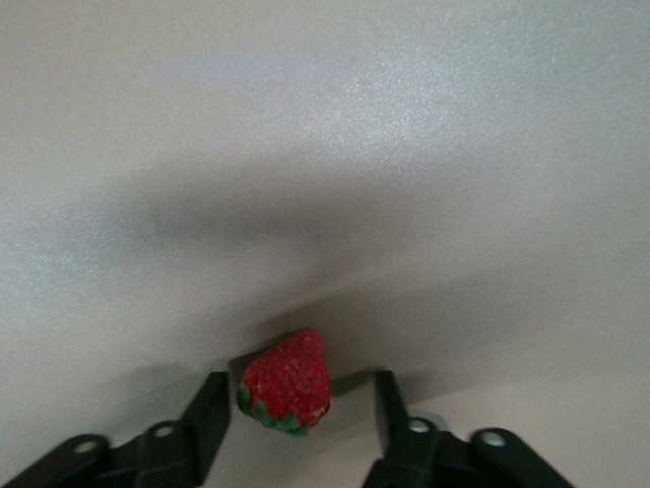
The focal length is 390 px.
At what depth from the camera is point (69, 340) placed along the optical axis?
0.495 feet

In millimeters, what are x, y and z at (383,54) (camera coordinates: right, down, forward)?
(18, -63, 129)

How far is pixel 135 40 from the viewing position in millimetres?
129

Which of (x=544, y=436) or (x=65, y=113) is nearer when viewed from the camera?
(x=65, y=113)

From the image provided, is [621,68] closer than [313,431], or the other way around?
[621,68]

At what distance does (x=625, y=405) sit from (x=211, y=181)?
0.591ft

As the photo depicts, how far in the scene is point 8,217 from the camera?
0.465 ft

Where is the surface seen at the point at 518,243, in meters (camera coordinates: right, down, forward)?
(0.069, -0.001, 0.141)

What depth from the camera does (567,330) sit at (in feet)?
0.48

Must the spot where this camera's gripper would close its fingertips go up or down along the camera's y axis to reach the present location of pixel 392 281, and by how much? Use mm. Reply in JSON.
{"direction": "up", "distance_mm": 47}

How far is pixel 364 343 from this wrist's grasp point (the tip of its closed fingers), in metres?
0.04

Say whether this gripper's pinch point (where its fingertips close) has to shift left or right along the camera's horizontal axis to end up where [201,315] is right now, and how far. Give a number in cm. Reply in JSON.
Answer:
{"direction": "left", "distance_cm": 3.7}

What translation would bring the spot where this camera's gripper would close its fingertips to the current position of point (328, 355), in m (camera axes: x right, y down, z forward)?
(0.011, -0.018, -0.013)

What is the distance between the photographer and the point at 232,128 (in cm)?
13.4

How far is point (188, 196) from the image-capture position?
139 millimetres

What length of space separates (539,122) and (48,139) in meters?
0.17

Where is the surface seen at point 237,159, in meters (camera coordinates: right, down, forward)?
(-0.031, -0.030, 0.136)

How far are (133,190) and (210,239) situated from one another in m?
0.03

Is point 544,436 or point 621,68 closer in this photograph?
point 621,68

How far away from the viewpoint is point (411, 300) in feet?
0.48

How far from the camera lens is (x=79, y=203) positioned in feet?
0.46

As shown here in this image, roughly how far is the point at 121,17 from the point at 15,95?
4.6 cm

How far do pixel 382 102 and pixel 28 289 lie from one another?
0.15 m

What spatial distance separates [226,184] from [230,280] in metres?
0.04

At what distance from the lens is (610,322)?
14.7cm
